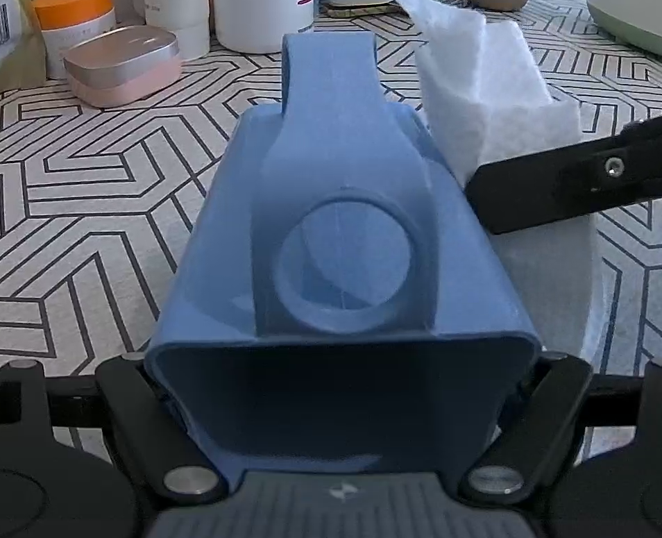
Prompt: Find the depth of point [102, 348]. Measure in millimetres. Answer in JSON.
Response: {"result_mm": 166}

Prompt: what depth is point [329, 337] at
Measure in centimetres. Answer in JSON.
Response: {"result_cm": 7.6}

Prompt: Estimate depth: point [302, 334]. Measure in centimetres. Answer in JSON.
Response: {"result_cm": 7.6}

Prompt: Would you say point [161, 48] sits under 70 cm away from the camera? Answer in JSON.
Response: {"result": true}

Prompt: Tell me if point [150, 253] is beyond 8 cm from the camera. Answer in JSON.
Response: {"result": true}

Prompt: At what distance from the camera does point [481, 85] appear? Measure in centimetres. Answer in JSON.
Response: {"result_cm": 12.4}

